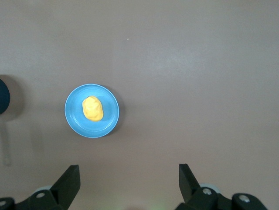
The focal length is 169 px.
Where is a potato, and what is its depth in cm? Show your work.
Position in the image: (92, 108)
Edges: (89, 96), (95, 121)
Apparent size = √((95 - 89)² + (121 - 96)²) = 26 px
Real size ≈ 8.7 cm
Depth = focal length × real size / apparent size = 169 × 8.7 / 26 = 56.5 cm
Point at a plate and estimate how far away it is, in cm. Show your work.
Position in the image: (109, 114)
Edges: (64, 111), (119, 111)
Apparent size = 119 - 64 = 55 px
Real size ≈ 19.9 cm
Depth = focal length × real size / apparent size = 169 × 19.9 / 55 = 61.1 cm
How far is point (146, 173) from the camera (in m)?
0.66
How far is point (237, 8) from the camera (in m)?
0.57
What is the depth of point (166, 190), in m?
0.67
